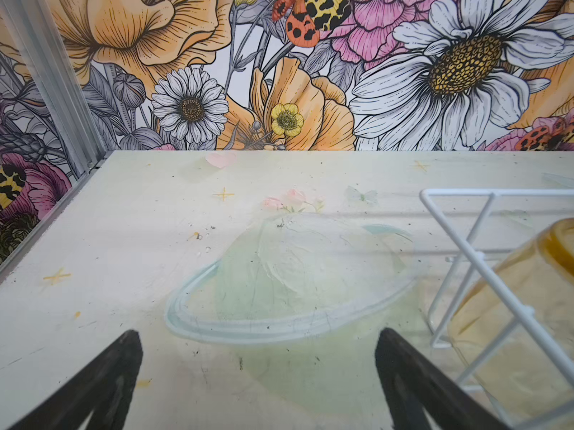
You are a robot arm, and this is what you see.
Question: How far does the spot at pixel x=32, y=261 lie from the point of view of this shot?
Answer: 8.7 in, roughly.

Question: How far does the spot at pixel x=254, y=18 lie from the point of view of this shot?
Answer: 13.1 in, roughly.

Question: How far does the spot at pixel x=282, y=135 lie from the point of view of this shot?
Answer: 17.6 in, roughly.

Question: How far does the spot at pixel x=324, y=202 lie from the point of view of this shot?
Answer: 13.2 in, roughly.

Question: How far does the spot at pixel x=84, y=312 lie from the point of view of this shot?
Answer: 7.6 in, roughly.

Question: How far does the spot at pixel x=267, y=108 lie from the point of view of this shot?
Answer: 16.3 in, roughly.

